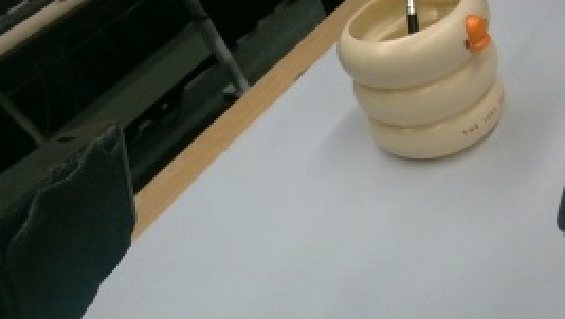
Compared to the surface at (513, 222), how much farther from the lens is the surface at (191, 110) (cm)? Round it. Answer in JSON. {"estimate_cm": 194}
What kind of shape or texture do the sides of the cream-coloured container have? Stacked, rounded rings
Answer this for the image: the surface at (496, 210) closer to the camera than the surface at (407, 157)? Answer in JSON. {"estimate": true}
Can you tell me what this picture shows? A cream, ringed container with an orange detail and a thin item inside it stands on a pale tabletop with a wooden edge, with dark shapes to the left.
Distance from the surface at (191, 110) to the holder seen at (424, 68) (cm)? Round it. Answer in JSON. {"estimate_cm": 201}
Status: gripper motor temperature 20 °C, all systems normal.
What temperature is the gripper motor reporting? The gripper motor is reporting 20 °C.
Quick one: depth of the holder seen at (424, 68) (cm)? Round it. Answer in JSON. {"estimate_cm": 28}
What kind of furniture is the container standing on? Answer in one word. Table
